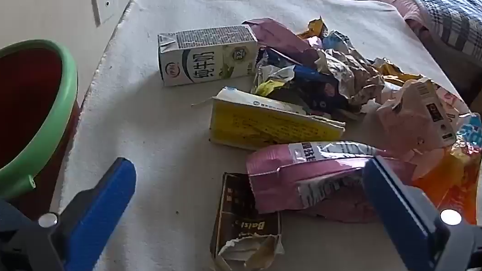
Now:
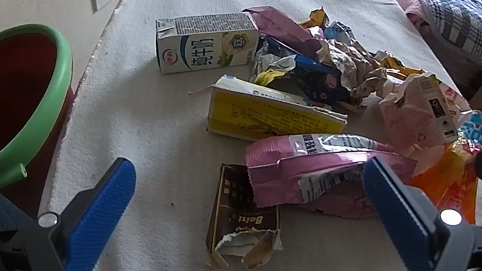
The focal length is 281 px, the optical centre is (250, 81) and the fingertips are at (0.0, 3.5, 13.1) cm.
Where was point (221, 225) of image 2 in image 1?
[224, 231]
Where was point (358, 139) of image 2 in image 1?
[356, 145]
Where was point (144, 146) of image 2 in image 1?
[149, 156]
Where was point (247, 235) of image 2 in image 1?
[249, 240]
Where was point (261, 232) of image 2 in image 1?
[263, 237]
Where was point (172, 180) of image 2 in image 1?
[177, 189]
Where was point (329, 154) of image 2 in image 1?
[328, 160]
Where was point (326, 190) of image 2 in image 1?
[326, 196]
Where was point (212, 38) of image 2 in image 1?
[213, 51]
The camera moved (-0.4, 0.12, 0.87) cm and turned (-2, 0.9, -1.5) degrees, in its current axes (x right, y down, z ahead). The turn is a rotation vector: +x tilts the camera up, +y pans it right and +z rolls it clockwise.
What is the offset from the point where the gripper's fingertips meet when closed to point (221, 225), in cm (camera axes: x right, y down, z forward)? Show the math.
In image 1: (224, 231)
Lens distortion: too large to triangulate
Estimated depth ~ 18.0 cm
Right of the camera ~ -2.1 cm
Down from the camera ~ 10.3 cm
From the fingertips = (right, down, depth) - fingertips = (-2.1, 10.3, 18.0) - (0.0, 3.5, 13.1) = (-2.1, 6.8, 4.9) cm
Between the fingers? no
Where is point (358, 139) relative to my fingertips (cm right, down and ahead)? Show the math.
In image 1: (356, 145)
Lens distortion: small
With the camera's turn undone = (356, 145) rotated by (2, -0.9, 1.5) degrees = (349, 137)
Disparity in x = 349 - 358 = -9 px, too small to triangulate
Estimated depth ~ 22.0 cm
Right of the camera ~ 9.0 cm
Down from the camera ~ 4.9 cm
From the fingertips = (right, down, depth) - fingertips = (9.0, 4.9, 22.0) - (0.0, 3.5, 13.1) = (9.0, 1.4, 8.9) cm
Between the fingers? no
